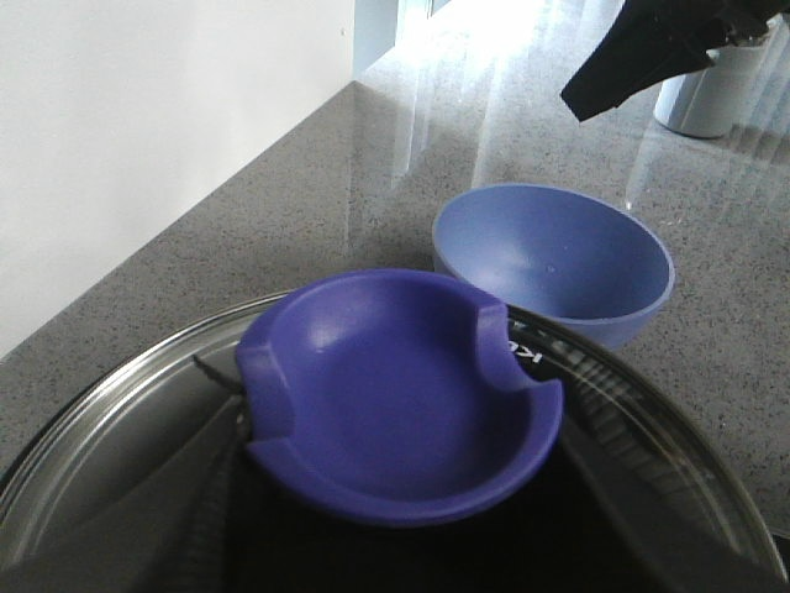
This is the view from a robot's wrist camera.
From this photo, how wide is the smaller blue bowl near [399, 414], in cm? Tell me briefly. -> Something like 4.9 centimeters.
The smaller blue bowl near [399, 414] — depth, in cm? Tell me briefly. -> Approximately 10.9 centimeters.
